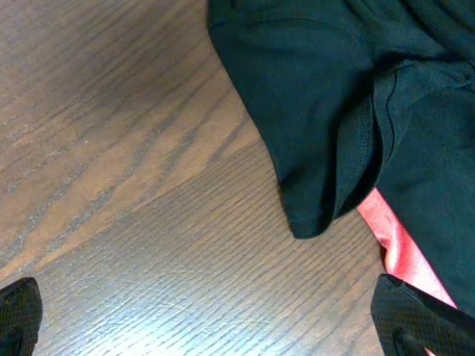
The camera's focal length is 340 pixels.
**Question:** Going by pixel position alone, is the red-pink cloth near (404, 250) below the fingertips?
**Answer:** No.

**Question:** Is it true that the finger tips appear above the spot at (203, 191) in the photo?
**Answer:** No.

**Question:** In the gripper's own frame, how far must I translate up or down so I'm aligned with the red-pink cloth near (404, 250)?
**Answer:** Down 3.2 inches.

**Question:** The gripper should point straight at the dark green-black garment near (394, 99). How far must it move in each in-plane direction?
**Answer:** Right 5.3 inches and up 1.0 inches.

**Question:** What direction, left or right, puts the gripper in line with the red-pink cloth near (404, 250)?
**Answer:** Right.

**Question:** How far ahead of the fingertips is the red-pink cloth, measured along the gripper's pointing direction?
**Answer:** 5.3 inches.

